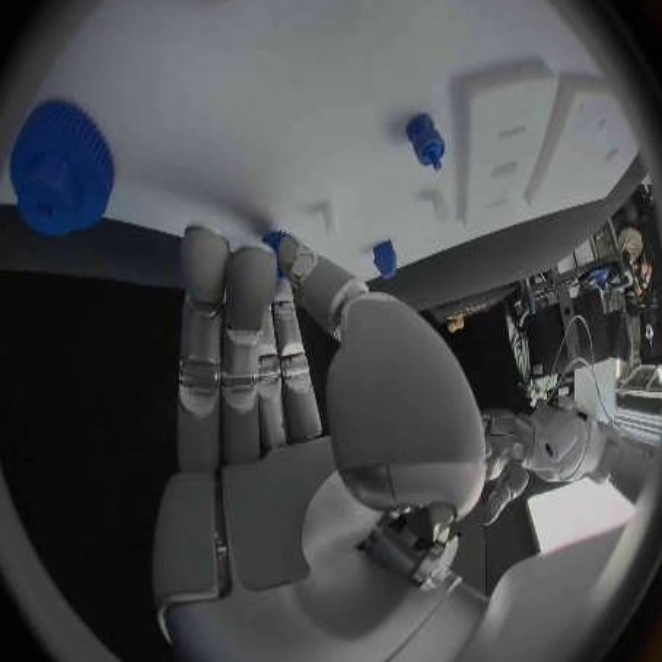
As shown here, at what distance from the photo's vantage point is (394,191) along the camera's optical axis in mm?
110

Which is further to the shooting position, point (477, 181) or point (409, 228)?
point (409, 228)

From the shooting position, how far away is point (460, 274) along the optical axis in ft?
1.022

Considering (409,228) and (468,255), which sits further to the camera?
(468,255)

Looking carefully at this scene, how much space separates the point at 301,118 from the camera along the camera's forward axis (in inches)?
2.41

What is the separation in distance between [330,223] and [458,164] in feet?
0.282

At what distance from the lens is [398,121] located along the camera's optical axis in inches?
2.61

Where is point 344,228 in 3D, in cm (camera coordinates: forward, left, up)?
(14.1, -1.1, 6.3)

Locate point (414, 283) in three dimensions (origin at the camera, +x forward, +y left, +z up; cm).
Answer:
(32.7, -14.9, 6.7)

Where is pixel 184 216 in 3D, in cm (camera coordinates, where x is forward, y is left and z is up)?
(8.8, 8.6, 5.4)

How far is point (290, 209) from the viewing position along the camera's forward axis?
0.366ft

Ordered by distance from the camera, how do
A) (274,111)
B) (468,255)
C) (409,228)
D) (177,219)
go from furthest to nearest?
(468,255) > (409,228) > (177,219) > (274,111)

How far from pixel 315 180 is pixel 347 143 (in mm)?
25

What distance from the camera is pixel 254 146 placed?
0.067m

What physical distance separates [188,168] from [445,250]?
251mm

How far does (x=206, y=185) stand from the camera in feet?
0.252

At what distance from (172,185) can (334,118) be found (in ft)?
0.269

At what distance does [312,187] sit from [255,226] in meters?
0.045

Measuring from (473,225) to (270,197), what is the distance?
18.2 cm

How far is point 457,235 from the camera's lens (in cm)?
17.1

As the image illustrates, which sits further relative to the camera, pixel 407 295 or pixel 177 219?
pixel 407 295

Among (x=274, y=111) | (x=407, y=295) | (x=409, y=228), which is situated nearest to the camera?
(x=274, y=111)

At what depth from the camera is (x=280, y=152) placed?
2.91 inches
